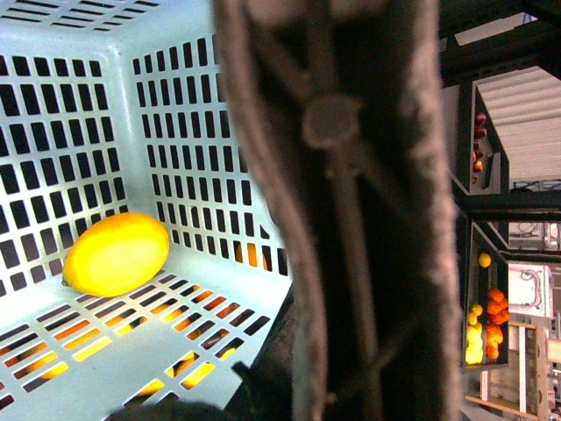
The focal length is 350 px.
<question>depth from camera for the basket at column 176, row 115
Reply in plain English.</question>
<answer>I'd estimate 28.7cm.</answer>
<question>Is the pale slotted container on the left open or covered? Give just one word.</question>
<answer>Open</answer>
<question>what depth is the point at column 197, row 178 at
Reply in plain English.</question>
<answer>29.9cm from the camera.</answer>
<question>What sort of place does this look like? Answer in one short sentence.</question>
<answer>It looks like a produce display, with colourful fruit in bins in the background.</answer>
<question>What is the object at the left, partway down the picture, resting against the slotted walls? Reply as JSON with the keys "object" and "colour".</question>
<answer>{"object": "rounded fruit", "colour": "yellow"}</answer>
<question>What's the camera depth reading for the point at column 88, row 122? Reply in plain English.</question>
<answer>About 29.1cm.</answer>
